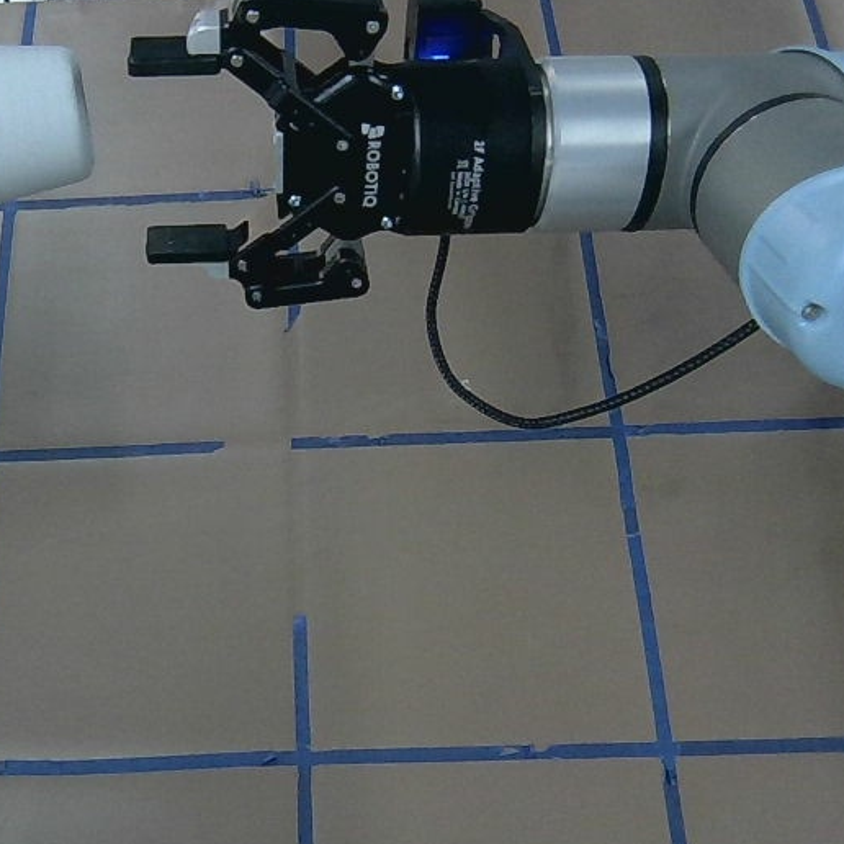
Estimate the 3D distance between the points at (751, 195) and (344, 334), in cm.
51.0
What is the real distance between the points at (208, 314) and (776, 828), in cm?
55.9
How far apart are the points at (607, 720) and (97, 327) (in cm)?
49.7
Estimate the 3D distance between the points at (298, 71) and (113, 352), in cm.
46.2
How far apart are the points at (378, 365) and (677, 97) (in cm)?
44.9
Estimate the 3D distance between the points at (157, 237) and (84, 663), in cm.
39.1
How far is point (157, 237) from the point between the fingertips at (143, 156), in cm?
4.3
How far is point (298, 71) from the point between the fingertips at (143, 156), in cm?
7.7
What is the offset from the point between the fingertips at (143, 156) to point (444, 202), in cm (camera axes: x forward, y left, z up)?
-2.0, -13.0, -2.5
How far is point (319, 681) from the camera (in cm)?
80.3
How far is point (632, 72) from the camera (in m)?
0.478
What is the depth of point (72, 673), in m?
0.820
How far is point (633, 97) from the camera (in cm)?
47.2
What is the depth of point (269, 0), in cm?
44.5
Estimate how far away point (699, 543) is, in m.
0.833
